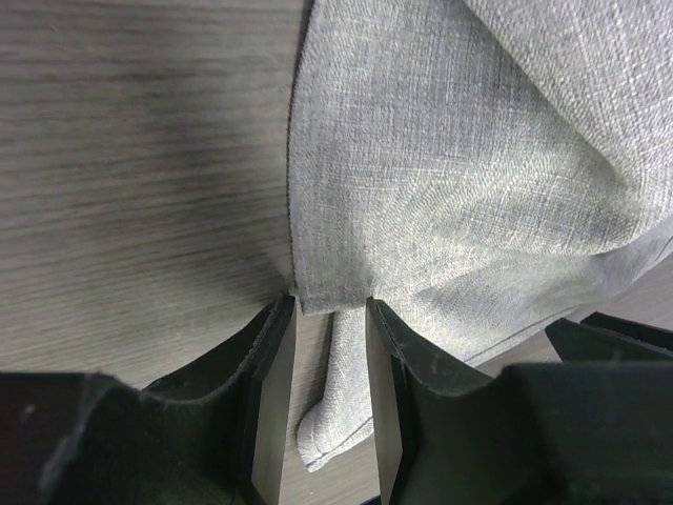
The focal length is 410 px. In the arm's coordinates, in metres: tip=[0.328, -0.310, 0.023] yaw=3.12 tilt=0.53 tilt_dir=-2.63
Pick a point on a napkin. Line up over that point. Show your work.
Napkin: at (452, 179)
Where the gripper would land: (321, 296)
Offset right in the image: about 0.046 m
Offset up in the image: about 0.041 m
Image right, in the arm's axes = (cos(yaw), sin(yaw)) = (cos(3.12), sin(3.12)) = (-1.000, 0.022)
Image up, in the arm's axes = (-sin(yaw), cos(yaw)) = (-0.022, -1.000)
Move = offset right * image right + offset up * image up = 0.046 * (-1.000, 0.022) + 0.041 * (-0.022, -1.000) = (-0.047, -0.040) m
Goal = tip + move = (0.328, -0.310) + (-0.047, -0.040) = (0.281, -0.350) m
Distance to move = sqrt((-0.047)^2 + (-0.040)^2) = 0.062 m
Lined up before moving (within 0.02 m)? 0.062 >= 0.02, so no
